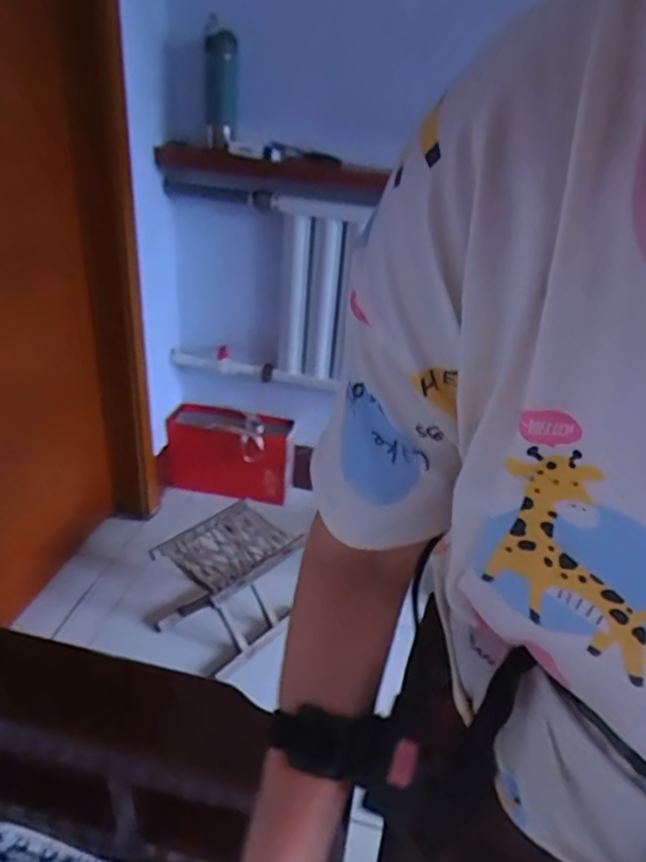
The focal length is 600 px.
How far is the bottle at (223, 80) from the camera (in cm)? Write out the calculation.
Endpoints: (220, 27), (222, 146)
True size ≈ 28.7 cm
Apparent size = √((222 − 220)² + (146 − 27)²) = 119 px
Depth = focal length × true size ÷ apparent size = 600 × 28.7 ÷ 119 = 144.7 cm
